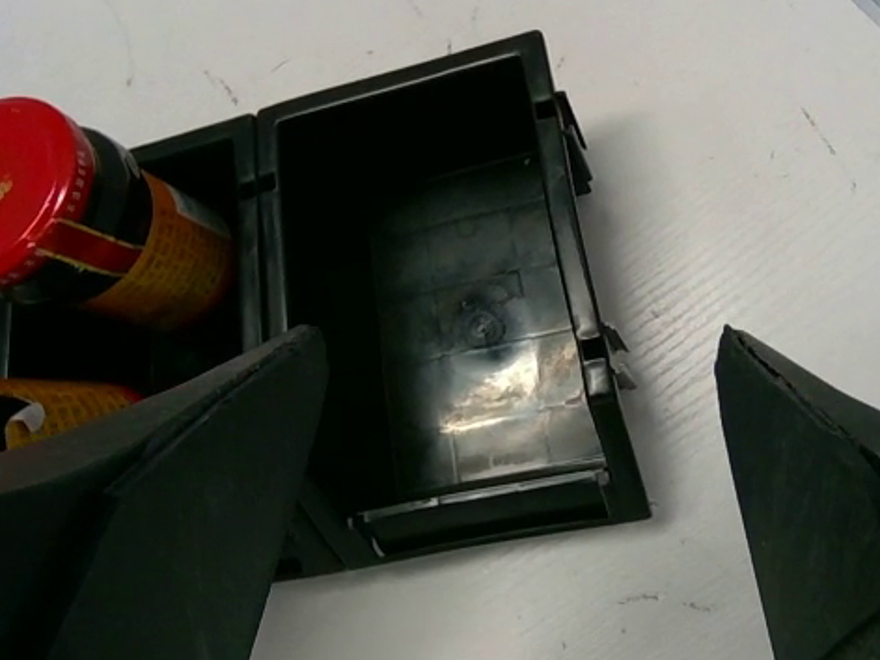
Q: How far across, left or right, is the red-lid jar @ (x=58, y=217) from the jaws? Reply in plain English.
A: Measured sideways from the fingers, the position of the red-lid jar @ (x=58, y=217) is 14.7 centimetres left.
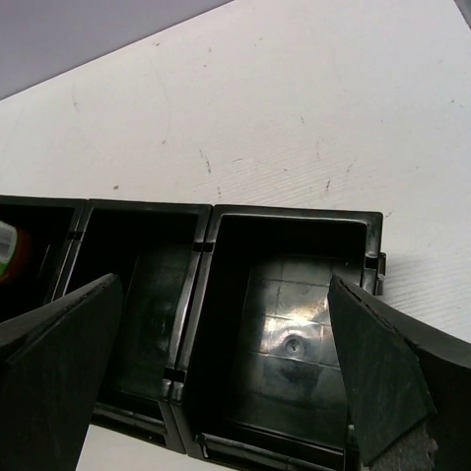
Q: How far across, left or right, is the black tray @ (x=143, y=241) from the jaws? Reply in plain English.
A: Measured sideways from the fingers, the position of the black tray @ (x=143, y=241) is 9.3 centimetres left.
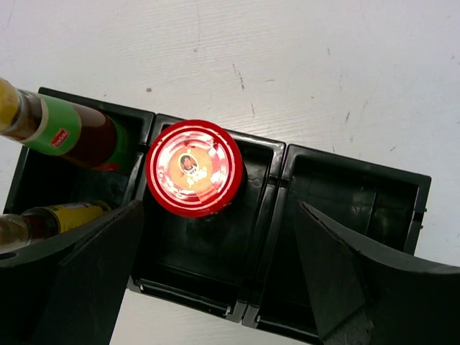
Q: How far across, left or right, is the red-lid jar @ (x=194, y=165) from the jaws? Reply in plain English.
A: Measured sideways from the fingers, the position of the red-lid jar @ (x=194, y=165) is 1.8 centimetres left.
